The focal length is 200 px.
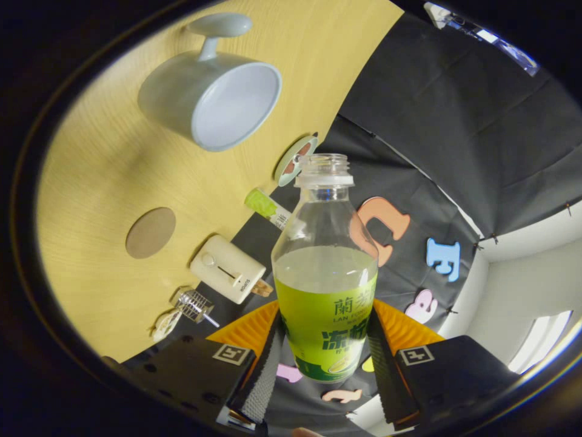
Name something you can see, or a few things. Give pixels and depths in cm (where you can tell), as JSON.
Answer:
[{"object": "cup", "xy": [211, 98]}, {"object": "bottle", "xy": [325, 286], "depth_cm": 8.2}, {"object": "white toaster", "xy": [227, 269], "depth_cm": 45.6}, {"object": "bench", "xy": [117, 164]}, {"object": "round coaster", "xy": [150, 232]}]

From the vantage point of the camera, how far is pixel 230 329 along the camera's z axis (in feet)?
0.294

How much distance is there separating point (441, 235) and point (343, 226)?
1155 millimetres

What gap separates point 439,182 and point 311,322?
1157mm

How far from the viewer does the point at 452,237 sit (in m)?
0.893

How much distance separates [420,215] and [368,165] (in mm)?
415

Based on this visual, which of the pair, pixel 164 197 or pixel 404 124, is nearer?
pixel 164 197

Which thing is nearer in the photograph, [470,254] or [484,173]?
[484,173]

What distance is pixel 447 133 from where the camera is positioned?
591mm

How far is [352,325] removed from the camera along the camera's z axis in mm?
87

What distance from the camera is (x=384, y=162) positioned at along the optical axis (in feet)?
2.777

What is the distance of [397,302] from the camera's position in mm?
810

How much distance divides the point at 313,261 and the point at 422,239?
1033mm

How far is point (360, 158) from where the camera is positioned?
2.733 ft

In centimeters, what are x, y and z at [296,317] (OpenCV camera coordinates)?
(0.0, 6.0, 9.1)

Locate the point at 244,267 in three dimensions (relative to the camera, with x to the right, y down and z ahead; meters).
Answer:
(-0.120, 0.137, 0.465)

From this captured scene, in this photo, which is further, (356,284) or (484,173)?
(484,173)

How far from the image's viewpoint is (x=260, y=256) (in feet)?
2.420
